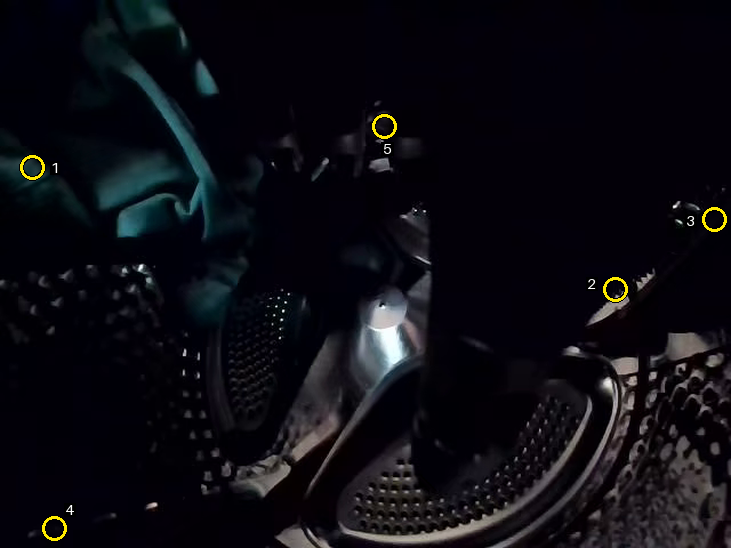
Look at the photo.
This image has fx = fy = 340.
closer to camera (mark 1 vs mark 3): mark 3
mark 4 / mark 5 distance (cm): 21.7
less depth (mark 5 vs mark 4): mark 5
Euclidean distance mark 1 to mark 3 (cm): 25.8
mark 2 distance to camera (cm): 12.8
